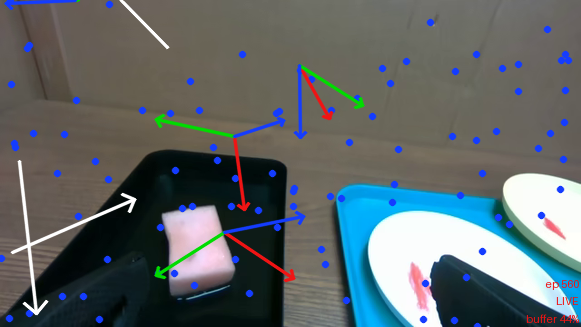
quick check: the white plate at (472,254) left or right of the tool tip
right
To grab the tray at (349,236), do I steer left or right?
right
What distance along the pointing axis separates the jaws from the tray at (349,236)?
about 210 millimeters
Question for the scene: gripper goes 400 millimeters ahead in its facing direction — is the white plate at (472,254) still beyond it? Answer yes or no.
no
